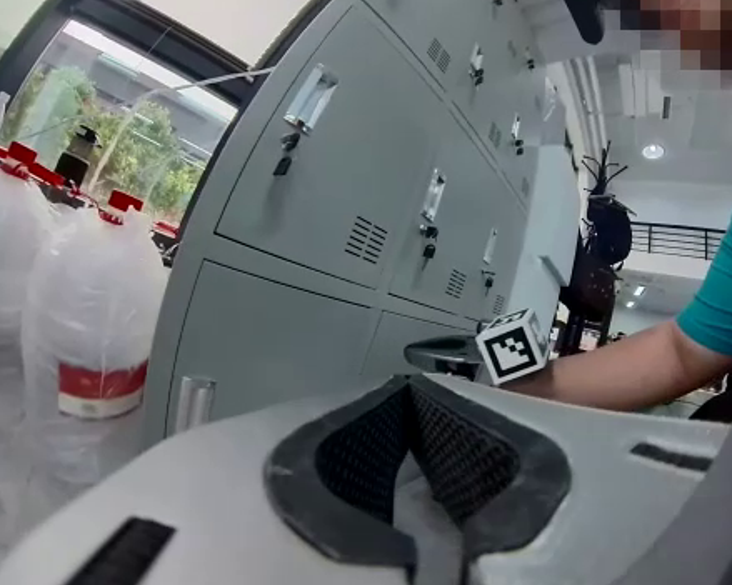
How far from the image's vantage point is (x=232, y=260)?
0.954 feet

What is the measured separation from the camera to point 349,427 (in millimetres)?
76

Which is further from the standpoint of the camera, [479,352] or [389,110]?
[389,110]

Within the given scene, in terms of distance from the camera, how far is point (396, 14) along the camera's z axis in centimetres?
29.8

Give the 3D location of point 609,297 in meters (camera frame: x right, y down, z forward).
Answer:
(1.464, 0.094, 1.135)

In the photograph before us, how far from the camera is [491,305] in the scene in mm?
729

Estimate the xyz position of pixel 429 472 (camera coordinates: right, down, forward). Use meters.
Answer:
(0.023, 0.074, 0.092)

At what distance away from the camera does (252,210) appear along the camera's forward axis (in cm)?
28.9

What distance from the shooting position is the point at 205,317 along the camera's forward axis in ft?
0.95

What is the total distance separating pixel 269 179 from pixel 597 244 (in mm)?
1827

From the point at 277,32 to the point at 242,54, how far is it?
207 mm

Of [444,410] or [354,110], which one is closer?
[444,410]

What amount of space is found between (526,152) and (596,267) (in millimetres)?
1016

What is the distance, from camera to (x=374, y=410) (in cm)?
8.7

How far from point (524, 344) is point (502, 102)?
0.74 m

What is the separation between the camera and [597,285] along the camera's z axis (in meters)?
1.15

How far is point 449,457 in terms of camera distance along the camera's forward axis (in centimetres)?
8.0

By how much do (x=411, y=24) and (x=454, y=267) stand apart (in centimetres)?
54.4

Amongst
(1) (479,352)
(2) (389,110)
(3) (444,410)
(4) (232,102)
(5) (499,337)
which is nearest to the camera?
(3) (444,410)

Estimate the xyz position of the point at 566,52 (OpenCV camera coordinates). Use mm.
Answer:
(1468, -1760, 986)

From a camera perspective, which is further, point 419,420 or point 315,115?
point 315,115

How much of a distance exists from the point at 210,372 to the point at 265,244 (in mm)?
180

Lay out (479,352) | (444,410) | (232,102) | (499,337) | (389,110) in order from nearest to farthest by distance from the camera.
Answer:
1. (444,410)
2. (499,337)
3. (479,352)
4. (389,110)
5. (232,102)
